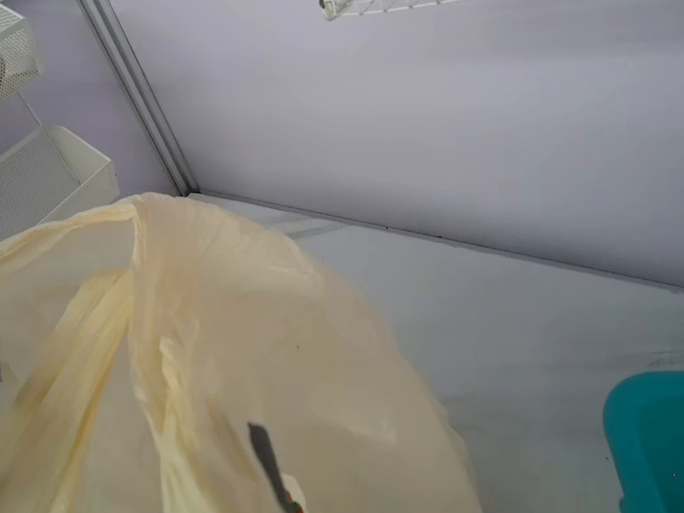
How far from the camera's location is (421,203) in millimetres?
547

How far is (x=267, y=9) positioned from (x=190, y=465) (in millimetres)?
471

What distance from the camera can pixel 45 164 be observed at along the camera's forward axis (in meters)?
0.52

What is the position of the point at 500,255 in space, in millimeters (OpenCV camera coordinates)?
(153, -5, 518)

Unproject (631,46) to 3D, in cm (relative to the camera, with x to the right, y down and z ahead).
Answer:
(19.5, -13.9, 35.5)

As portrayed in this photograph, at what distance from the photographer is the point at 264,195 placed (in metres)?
0.69

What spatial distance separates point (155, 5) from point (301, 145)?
0.26m

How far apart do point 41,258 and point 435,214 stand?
44.5 centimetres

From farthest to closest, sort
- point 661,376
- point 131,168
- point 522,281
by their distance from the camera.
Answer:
1. point 131,168
2. point 522,281
3. point 661,376

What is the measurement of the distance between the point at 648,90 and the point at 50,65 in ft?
2.12

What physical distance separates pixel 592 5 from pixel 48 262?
1.244 feet

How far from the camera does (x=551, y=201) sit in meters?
0.47

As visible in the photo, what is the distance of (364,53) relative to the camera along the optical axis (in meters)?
0.44

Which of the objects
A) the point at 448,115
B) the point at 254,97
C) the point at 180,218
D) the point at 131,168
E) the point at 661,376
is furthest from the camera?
the point at 131,168

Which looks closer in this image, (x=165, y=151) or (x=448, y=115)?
(x=448, y=115)

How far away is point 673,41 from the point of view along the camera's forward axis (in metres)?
0.34

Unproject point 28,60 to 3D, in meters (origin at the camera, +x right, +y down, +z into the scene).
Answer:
(-0.328, -0.191, 0.397)

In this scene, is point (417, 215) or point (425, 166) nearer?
point (425, 166)

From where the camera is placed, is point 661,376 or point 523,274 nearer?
point 661,376

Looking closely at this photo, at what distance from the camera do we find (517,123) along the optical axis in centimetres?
43.0

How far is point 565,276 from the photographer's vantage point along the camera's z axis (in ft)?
1.59

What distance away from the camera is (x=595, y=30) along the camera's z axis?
13.99 inches

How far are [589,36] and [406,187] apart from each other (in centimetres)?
22.1
